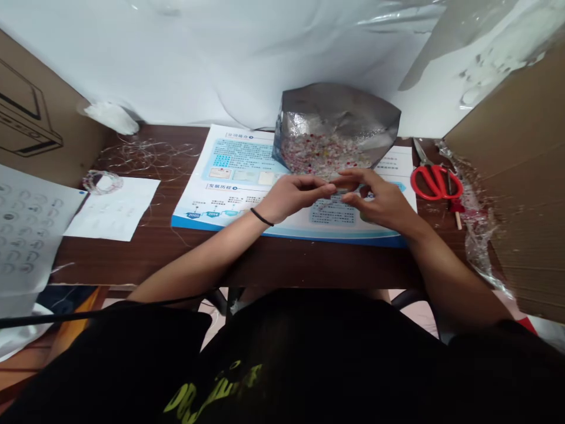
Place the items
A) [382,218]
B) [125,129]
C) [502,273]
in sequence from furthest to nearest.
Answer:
[125,129] → [502,273] → [382,218]

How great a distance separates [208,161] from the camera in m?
0.375

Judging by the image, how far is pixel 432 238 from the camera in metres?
0.220

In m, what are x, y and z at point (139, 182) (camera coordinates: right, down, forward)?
(-0.256, -0.071, 0.371)

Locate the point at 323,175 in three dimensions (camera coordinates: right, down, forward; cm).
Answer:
(8.1, -9.3, 35.5)

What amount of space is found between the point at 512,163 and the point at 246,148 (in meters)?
0.448

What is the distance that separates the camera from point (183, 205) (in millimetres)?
345

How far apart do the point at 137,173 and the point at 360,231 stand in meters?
0.428

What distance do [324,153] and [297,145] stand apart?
0.056 metres

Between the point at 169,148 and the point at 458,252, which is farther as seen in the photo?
the point at 169,148

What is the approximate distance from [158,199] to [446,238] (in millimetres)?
520

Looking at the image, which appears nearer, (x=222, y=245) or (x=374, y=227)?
(x=222, y=245)

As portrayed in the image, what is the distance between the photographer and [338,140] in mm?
366

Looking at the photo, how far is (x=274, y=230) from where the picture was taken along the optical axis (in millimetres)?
314

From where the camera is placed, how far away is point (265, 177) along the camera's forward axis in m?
0.364

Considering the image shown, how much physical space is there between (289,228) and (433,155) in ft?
1.192

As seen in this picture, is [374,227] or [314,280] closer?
[374,227]

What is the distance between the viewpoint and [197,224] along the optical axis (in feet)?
1.092

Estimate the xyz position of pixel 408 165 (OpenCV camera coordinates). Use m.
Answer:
(0.256, -0.126, 0.357)

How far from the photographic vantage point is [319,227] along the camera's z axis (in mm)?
315

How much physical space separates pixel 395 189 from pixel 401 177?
16.7 centimetres

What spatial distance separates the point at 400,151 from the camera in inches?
14.58

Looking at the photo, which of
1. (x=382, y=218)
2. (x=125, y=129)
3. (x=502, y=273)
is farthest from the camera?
(x=125, y=129)
